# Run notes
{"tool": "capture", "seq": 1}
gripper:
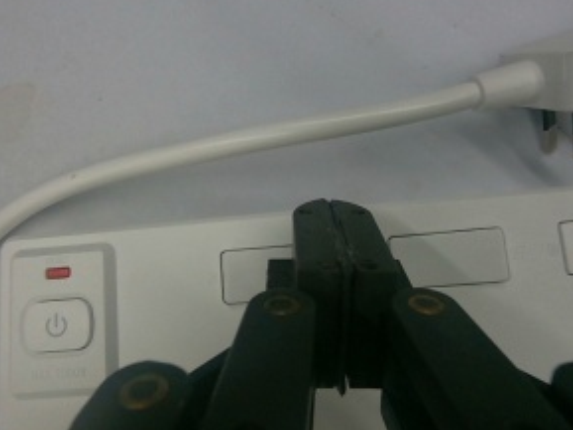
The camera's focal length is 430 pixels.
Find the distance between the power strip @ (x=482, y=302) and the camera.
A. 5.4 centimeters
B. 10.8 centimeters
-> B. 10.8 centimeters
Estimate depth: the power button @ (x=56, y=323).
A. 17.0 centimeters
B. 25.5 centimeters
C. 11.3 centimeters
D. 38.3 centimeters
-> C. 11.3 centimeters
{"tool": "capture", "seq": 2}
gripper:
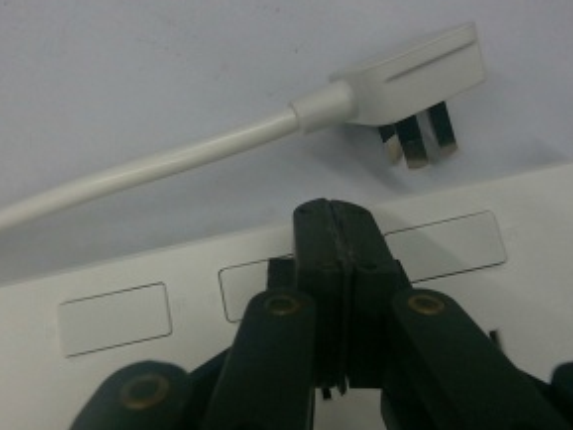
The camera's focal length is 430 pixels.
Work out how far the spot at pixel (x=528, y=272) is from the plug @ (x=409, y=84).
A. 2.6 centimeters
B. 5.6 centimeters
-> B. 5.6 centimeters
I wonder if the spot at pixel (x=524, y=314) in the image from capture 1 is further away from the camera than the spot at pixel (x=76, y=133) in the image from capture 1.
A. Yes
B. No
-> B. No
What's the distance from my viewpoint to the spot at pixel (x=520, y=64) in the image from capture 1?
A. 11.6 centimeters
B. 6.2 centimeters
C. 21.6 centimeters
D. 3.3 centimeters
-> A. 11.6 centimeters
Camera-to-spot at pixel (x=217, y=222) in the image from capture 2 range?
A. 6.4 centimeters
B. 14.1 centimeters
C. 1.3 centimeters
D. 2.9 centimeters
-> B. 14.1 centimeters
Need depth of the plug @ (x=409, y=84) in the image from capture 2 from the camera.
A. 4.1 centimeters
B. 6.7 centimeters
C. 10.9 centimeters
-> C. 10.9 centimeters
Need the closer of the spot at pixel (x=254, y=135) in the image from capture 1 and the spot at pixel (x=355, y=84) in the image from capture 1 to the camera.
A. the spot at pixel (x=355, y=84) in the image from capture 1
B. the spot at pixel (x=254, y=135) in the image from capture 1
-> B. the spot at pixel (x=254, y=135) in the image from capture 1
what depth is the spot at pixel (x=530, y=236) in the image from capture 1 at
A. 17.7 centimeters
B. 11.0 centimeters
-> B. 11.0 centimeters
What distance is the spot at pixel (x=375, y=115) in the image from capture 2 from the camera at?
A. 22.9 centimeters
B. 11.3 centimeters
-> B. 11.3 centimeters
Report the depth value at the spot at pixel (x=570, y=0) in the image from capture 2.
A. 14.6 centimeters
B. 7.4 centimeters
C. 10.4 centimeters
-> A. 14.6 centimeters
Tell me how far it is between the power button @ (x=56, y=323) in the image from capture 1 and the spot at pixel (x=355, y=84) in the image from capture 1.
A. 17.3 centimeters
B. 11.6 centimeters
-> B. 11.6 centimeters
